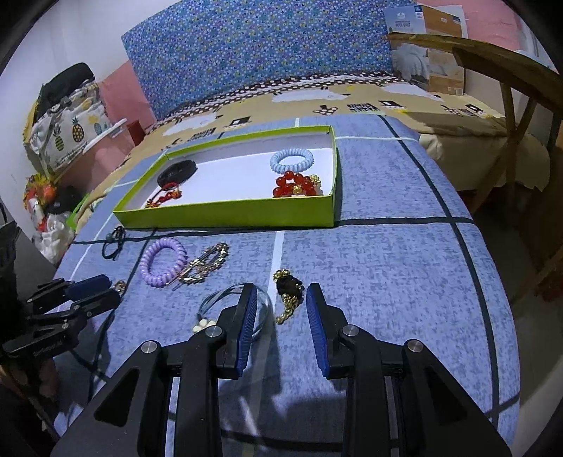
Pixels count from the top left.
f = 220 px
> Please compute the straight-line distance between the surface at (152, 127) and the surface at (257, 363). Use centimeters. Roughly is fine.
~153 cm
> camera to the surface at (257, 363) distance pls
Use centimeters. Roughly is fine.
11 cm or so.
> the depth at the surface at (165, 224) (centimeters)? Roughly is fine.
About 22 cm.
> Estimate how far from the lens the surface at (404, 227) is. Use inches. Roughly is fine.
6 in, roughly.
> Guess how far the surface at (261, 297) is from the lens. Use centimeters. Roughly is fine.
15 cm.
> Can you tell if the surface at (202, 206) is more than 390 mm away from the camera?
no
